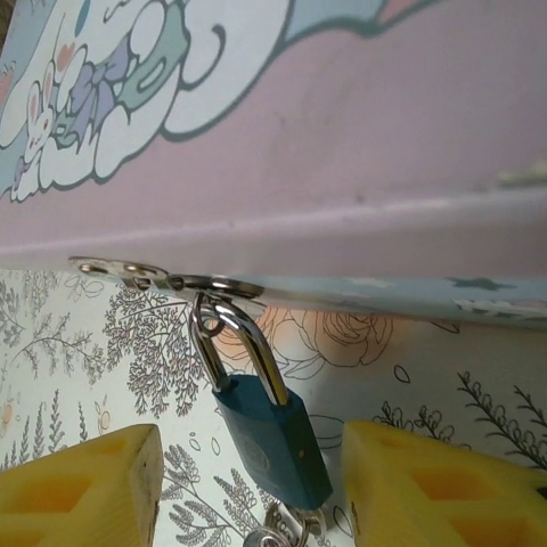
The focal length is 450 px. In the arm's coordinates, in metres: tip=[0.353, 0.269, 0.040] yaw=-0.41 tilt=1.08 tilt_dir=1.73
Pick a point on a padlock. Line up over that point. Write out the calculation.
Padlock: pixel (272, 439)
Spot straight below the gripper: (253, 442)
Offset right in the picture ≈ 0.005 m
Offset up in the picture ≈ 0.000 m
Picture right, in the arm's axes = (cos(yaw), sin(yaw)) = (cos(-0.41), sin(-0.41)) = (0.917, -0.399)
Picture up, in the arm's axes = (-sin(yaw), cos(yaw)) = (0.399, 0.917)
Move = offset right * picture right + offset up * picture up = 0.005 * (0.917, -0.399) + 0.000 * (0.399, 0.917) = (0.005, -0.002) m
Goal = tip + move = (0.353, 0.269) + (0.005, -0.002) = (0.358, 0.267) m
Distance to move = sqrt(0.005^2 + (-0.002)^2) = 0.005 m
Already lined up (within 0.02 m)? 0.005 < 0.02, so yes
